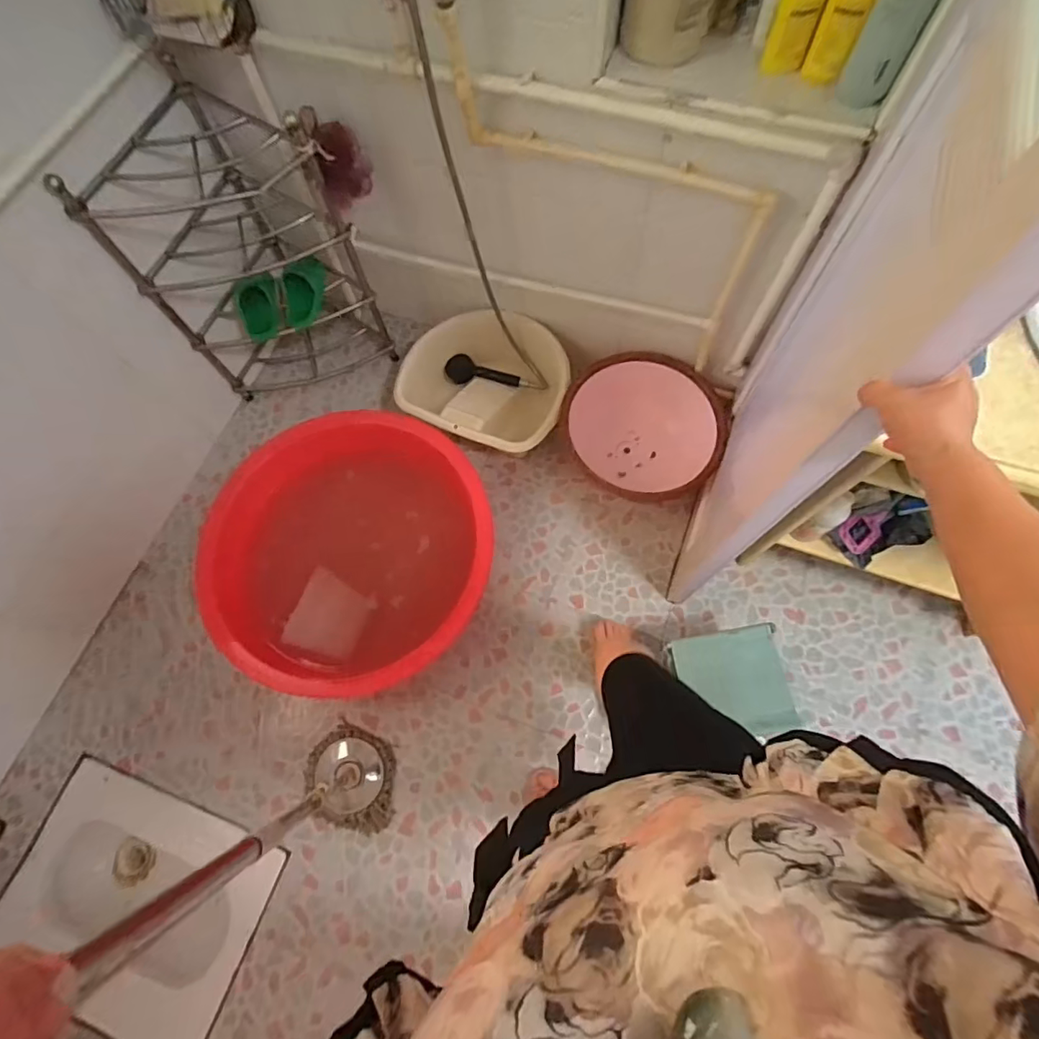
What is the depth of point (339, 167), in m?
1.108
